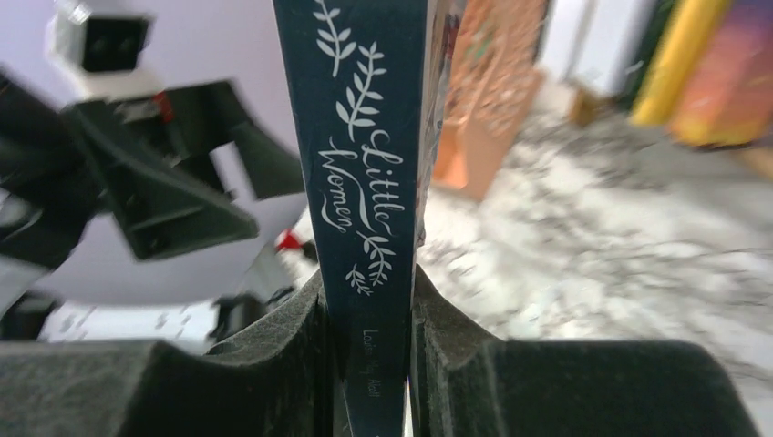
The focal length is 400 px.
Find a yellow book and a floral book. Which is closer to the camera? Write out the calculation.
Yellow book: at (664, 73), depth: about 24.4 cm
Floral book: at (363, 47), depth: about 6.0 cm
Comparison: 6.0 < 24.4
Closer to the camera: floral book
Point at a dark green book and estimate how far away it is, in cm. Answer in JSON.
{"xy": [632, 91], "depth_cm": 26.7}
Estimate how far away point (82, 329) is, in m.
0.477
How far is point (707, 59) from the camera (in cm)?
22.3
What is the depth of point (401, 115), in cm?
6.6
